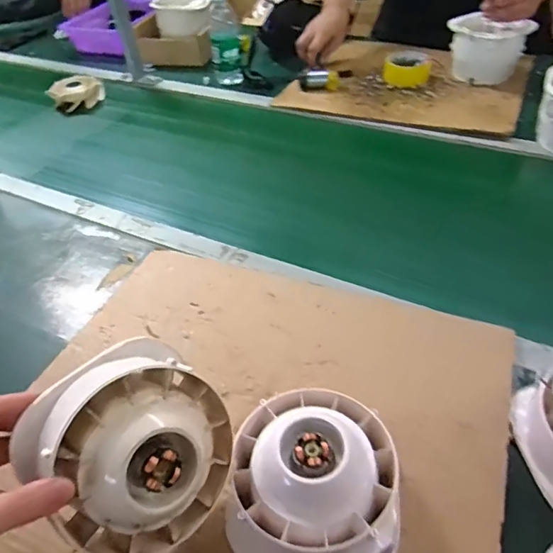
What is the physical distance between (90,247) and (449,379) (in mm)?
508

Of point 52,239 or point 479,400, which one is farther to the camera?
point 52,239

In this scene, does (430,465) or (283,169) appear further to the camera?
(283,169)

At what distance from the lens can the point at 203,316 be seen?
1.844 ft

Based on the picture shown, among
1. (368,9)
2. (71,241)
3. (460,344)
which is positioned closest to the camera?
(460,344)

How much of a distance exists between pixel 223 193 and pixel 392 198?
1.065 feet

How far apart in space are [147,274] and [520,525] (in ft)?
1.57

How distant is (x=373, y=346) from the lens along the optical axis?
0.50m

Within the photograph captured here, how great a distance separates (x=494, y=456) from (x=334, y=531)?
0.16 m

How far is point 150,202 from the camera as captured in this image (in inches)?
35.67

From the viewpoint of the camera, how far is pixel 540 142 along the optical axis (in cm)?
77.4

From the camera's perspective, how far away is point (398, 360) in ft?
1.59

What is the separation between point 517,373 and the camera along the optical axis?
48.2 cm

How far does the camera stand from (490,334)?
0.48 metres

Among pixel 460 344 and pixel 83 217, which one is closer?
pixel 460 344

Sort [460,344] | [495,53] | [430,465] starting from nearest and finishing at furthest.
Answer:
[430,465], [460,344], [495,53]

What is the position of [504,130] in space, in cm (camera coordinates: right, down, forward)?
(38.1, -24.5, 80.3)

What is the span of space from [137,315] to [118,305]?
0.115 feet

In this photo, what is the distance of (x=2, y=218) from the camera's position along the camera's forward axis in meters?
0.77

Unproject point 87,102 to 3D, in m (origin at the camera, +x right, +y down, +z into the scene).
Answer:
(-0.411, -0.379, 1.046)

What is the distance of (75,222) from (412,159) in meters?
0.61

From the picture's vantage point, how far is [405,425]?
0.44 meters

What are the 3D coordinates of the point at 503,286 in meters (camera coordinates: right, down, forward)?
(0.379, 0.016, 0.805)
